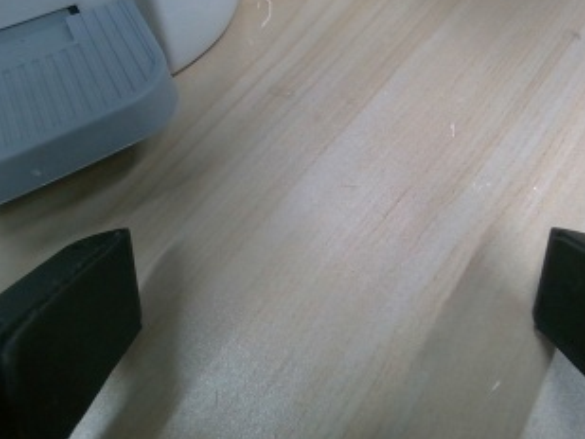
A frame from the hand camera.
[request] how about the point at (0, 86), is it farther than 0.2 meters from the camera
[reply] no
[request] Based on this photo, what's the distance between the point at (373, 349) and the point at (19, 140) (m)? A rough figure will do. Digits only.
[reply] 0.09
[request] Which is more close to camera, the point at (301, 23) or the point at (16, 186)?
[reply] point at (16, 186)
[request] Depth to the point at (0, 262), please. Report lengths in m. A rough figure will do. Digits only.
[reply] 0.10
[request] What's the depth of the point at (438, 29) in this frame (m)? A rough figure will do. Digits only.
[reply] 0.14
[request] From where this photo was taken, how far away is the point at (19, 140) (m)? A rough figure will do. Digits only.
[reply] 0.08
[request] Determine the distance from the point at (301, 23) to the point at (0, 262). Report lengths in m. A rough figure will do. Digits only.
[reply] 0.12
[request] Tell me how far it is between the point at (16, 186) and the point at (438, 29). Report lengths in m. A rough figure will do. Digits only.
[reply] 0.14
